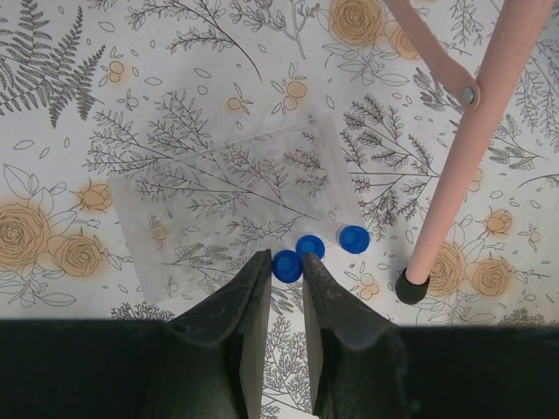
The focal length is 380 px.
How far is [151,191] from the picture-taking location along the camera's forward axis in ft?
0.801

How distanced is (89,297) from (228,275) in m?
0.089

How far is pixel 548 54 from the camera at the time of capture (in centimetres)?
26.4

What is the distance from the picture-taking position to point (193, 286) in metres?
0.245

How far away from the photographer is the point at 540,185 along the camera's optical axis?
0.262 m

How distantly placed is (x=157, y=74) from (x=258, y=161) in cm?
8.6

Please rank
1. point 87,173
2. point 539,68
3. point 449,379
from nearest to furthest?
point 449,379 < point 87,173 < point 539,68

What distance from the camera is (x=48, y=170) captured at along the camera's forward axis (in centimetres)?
24.0

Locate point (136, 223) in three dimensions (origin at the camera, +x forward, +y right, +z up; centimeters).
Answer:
(24.3, -9.2, -0.9)

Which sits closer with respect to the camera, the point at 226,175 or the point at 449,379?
the point at 449,379

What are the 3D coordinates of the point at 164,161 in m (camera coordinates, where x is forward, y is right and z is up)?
(0.245, -0.074, 0.031)

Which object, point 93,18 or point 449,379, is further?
point 93,18

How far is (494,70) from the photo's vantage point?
12.2 centimetres

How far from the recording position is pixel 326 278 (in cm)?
11.1

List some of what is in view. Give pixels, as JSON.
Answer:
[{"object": "clear flat box", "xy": [224, 192]}]

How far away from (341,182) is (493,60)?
0.138 m

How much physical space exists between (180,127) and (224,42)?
0.063 meters

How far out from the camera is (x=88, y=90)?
242mm
